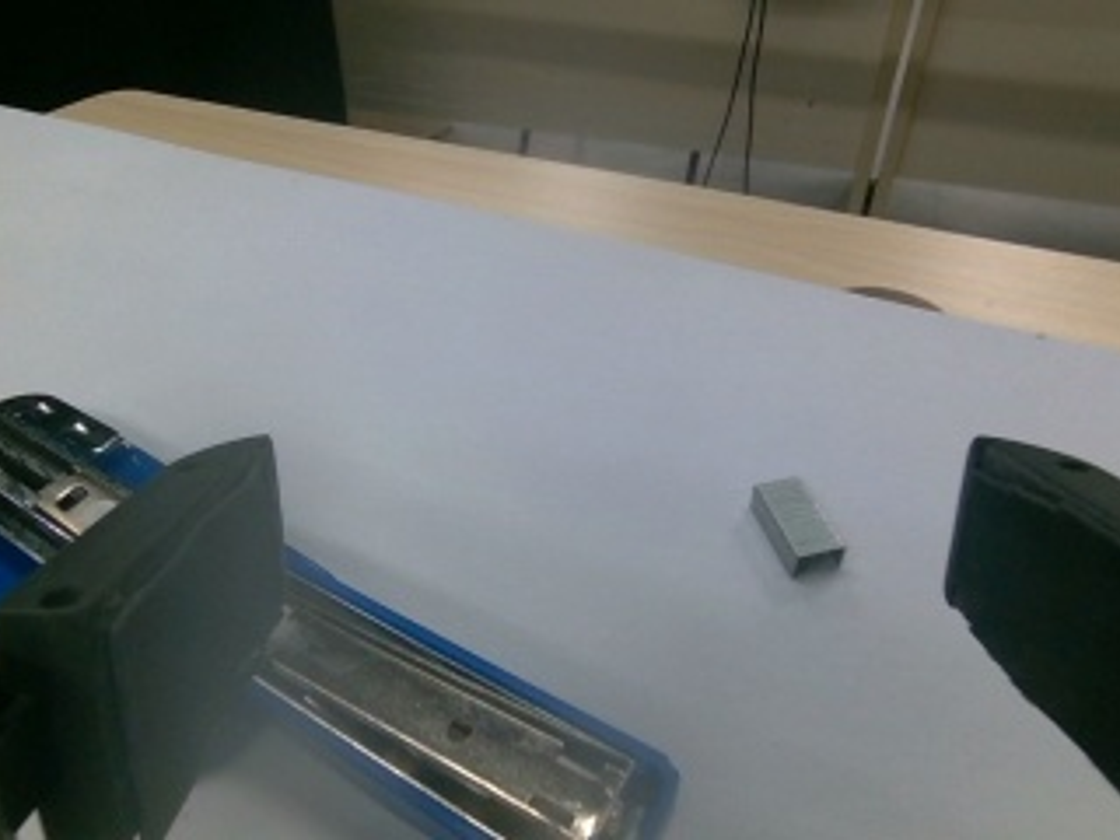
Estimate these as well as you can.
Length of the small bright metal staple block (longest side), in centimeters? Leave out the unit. 2.3
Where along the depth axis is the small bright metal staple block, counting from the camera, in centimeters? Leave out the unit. 17.9
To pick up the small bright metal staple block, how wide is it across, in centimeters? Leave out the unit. 1.3
